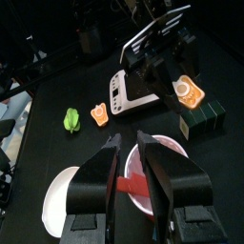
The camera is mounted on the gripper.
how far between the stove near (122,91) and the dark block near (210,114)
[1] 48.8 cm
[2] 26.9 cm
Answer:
2
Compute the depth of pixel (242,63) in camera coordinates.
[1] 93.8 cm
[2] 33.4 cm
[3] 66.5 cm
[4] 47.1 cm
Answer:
4
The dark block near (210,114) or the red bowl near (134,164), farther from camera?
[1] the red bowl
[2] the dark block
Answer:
2
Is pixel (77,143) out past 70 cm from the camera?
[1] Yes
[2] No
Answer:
2
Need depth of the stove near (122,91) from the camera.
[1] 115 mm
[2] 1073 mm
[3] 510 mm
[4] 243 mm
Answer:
3
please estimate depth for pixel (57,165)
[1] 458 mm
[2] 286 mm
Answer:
1
